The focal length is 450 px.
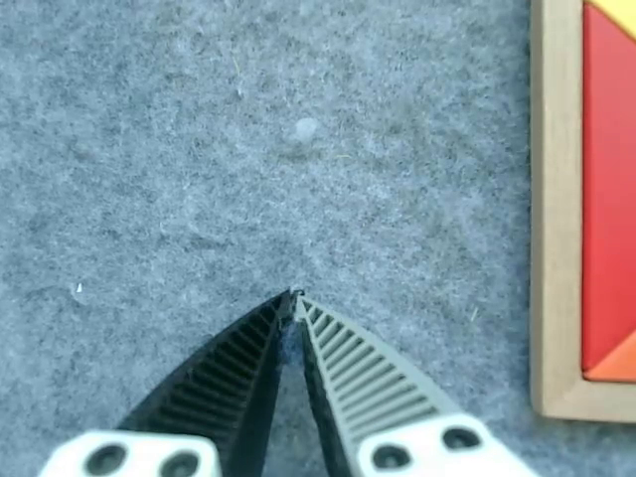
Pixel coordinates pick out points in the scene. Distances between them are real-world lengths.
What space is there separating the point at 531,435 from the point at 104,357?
0.128 meters

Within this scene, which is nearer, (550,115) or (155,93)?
(550,115)

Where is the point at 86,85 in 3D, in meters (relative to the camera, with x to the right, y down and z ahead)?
(-0.075, -0.050, 0.146)

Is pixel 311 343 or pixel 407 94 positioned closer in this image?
pixel 311 343

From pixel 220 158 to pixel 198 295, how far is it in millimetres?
43

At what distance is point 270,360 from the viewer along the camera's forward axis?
0.357ft

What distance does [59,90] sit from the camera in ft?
0.484

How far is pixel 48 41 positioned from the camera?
0.489 ft

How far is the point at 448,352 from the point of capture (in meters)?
0.128

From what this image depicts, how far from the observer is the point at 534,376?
12.2cm

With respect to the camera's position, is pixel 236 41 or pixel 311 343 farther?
pixel 236 41

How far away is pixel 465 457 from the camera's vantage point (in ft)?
0.233

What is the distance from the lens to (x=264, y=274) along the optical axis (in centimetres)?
13.6

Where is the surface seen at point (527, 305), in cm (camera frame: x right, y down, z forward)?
(5.9, 1.8, 12.6)

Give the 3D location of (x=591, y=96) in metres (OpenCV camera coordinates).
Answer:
(0.071, -0.037, 0.117)

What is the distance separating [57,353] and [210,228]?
0.211 feet

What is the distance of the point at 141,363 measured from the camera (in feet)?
0.458

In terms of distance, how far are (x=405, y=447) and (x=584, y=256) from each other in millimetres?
76

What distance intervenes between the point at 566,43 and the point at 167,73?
11.6 cm

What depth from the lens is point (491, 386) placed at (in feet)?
0.412

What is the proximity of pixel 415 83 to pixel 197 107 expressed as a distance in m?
0.067
